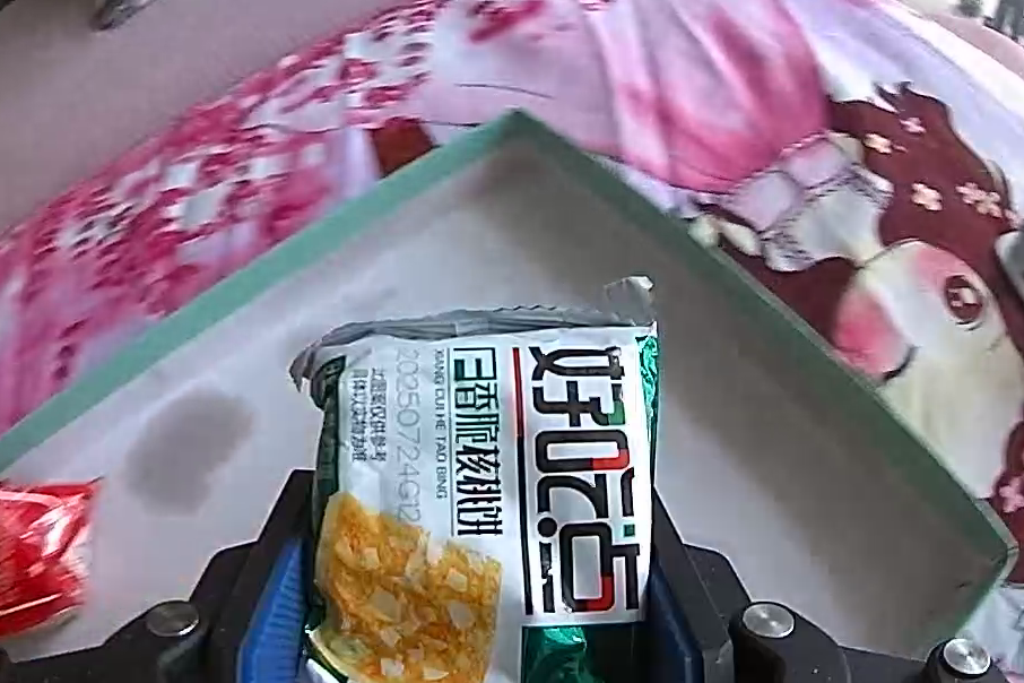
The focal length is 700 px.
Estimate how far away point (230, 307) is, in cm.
24.5
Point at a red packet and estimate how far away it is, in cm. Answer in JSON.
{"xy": [11, 571], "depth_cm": 16.7}
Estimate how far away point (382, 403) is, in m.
0.099
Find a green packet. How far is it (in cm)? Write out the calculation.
Position in the image: (483, 448)
Edge pixels: (313, 508), (651, 499)
Span in the image = √((651 − 313)² + (508 − 499)²) = 338 px
Physical span ≈ 4.7 cm
Distance = focal length × physical span ÷ span in the image = 700 × 4.7 ÷ 338 = 9.7 cm
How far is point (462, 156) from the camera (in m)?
0.260
